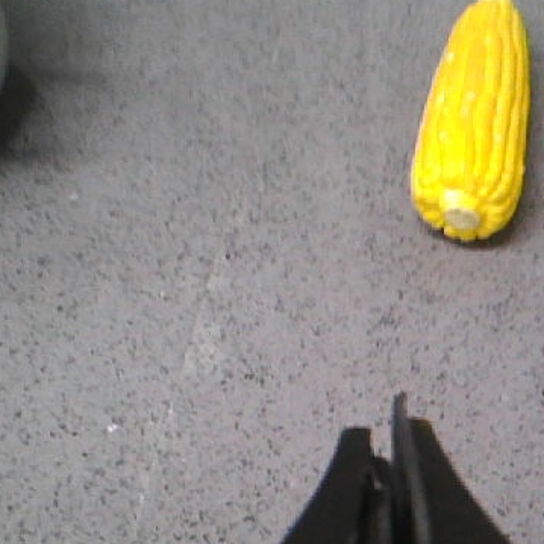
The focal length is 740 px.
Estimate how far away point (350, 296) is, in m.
0.337
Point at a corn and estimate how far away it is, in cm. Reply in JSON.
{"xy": [472, 143], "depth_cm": 32.8}
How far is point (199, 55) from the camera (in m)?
0.443
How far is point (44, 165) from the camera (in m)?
0.389
